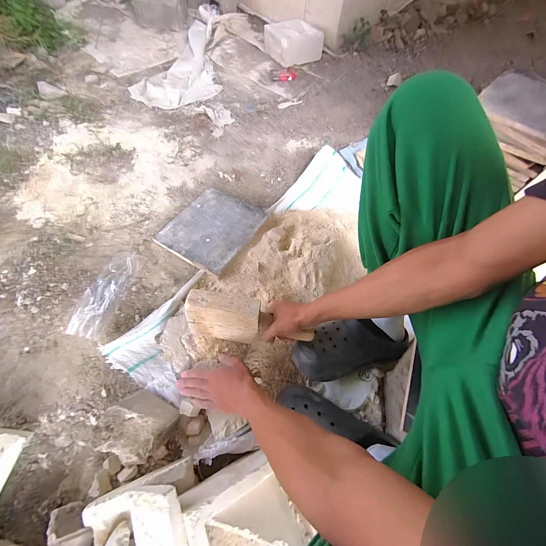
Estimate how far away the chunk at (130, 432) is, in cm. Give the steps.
Endpoints: (164, 400), (122, 464)
Real size ≈ 14.7 cm
Size in the image = √((164 - 122)² + (464 - 400)²) = 77 px
Focal length ≈ 260 px
Distance from the camera = focal length × real size / size in the image = 260 × 14.7 / 77 = 49.6 cm
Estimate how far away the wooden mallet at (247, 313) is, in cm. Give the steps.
Endpoints: (184, 310), (313, 330)
Real size ≈ 26.3 cm
Size in the image = √((313 - 184)² + (330 - 310)²) = 131 px
Distance from the camera = focal length × real size / size in the image = 260 × 26.3 / 131 = 52.2 cm
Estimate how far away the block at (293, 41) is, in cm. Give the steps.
Endpoints: (264, 43), (323, 43)
Real size ≈ 27.1 cm
Size in the image = 323 - 264 = 59 px
Distance from the camera = focal length × real size / size in the image = 260 × 27.1 / 59 = 119.4 cm
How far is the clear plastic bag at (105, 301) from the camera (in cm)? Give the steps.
Endpoints: (130, 253), (79, 337)
Real size ≈ 25.4 cm
Size in the image = √((130 - 79)² + (337 - 253)²) = 98 px
Distance from the camera = focal length × real size / size in the image = 260 × 25.4 / 98 = 67.4 cm
